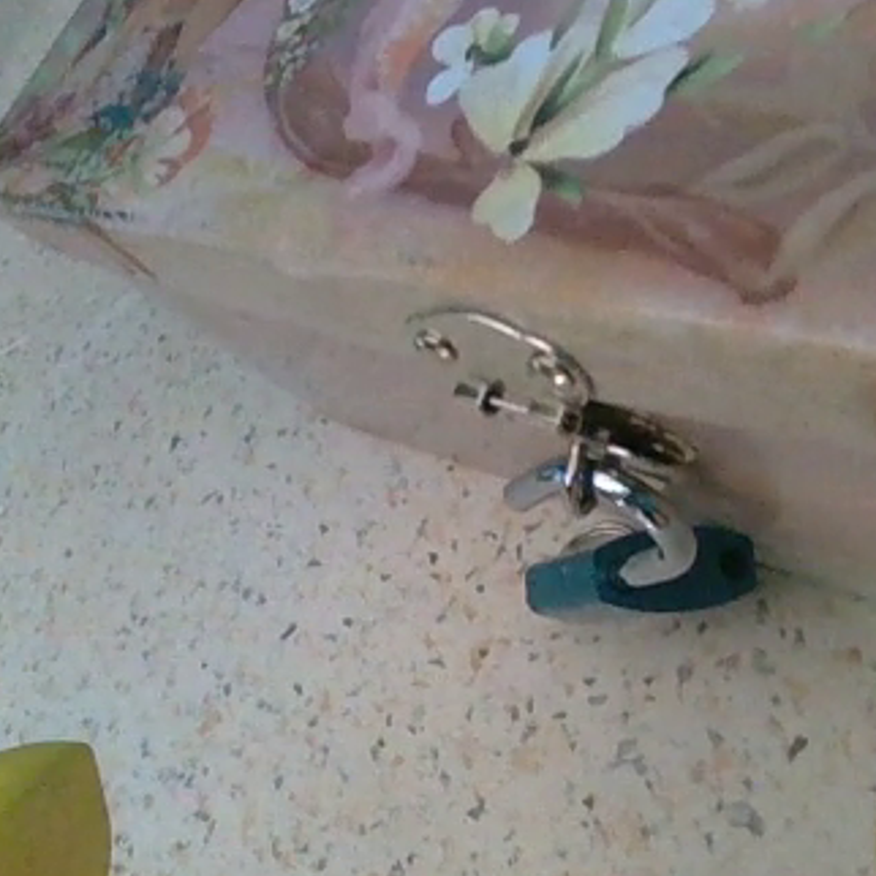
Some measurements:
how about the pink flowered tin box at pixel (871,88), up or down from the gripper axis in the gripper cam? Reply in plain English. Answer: Up, in its own frame.
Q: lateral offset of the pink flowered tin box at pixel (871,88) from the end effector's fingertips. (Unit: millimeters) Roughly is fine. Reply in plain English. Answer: I'd say 30 mm right.
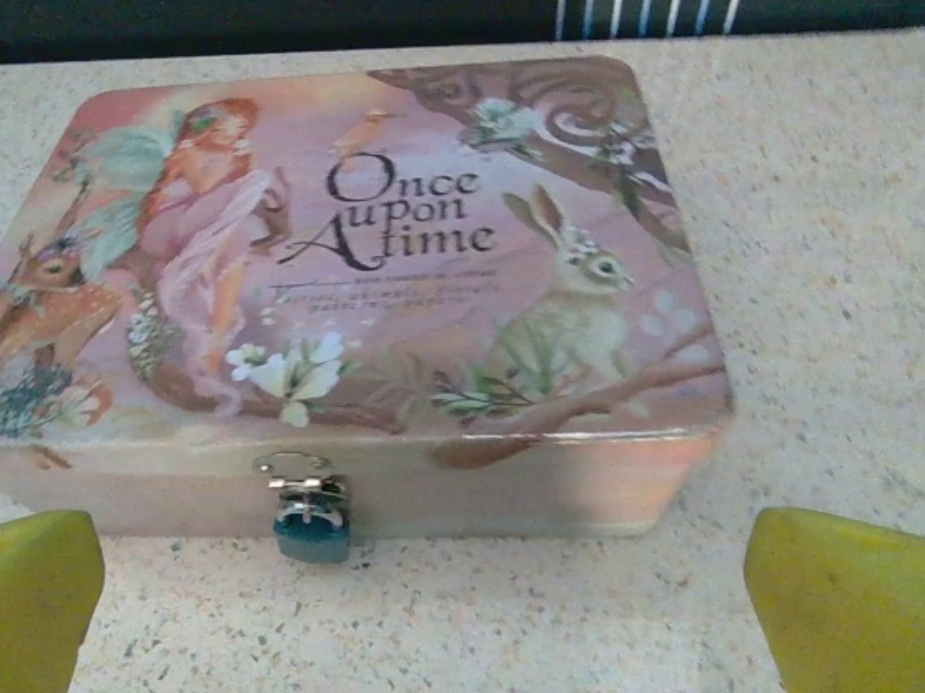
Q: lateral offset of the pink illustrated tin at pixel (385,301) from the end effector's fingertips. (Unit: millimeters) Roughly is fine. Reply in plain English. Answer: I'd say 10 mm left.
